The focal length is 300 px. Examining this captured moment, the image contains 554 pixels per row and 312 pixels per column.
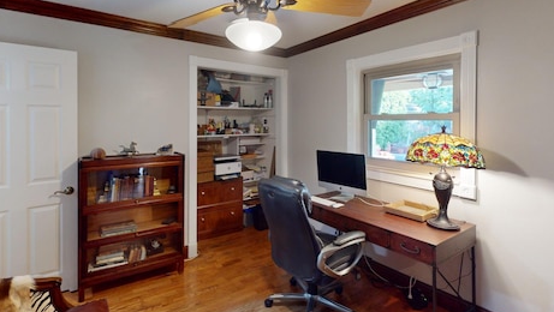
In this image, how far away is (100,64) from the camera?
2.55 meters

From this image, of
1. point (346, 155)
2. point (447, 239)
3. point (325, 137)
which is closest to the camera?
point (447, 239)

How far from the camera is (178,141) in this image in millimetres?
3042

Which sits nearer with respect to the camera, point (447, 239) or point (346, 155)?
point (447, 239)

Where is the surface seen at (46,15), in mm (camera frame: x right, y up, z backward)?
(-1856, 1133, -2279)

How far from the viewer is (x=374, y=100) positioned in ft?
9.77

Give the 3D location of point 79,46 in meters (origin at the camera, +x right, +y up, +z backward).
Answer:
(-1.69, 0.94, -2.45)

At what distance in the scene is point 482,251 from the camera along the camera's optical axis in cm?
220

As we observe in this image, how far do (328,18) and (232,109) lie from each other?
1754 mm

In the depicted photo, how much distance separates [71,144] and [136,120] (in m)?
0.61

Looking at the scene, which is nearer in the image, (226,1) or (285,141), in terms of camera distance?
(226,1)

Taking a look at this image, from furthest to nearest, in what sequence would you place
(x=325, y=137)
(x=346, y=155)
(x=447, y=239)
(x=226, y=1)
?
(x=325, y=137) → (x=346, y=155) → (x=226, y=1) → (x=447, y=239)

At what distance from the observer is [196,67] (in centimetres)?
309

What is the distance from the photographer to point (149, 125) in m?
2.84

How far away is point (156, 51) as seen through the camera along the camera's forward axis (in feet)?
9.34

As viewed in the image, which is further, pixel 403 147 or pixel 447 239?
pixel 403 147

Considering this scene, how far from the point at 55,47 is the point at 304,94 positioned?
8.12 feet

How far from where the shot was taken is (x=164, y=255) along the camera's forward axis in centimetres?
272

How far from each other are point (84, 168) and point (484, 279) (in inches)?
119

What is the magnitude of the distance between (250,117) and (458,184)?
2.73m

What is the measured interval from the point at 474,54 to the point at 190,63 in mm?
2422

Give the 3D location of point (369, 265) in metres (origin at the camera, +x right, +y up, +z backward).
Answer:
(0.84, -1.02, -2.88)

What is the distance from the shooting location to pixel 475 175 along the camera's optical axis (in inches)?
86.8
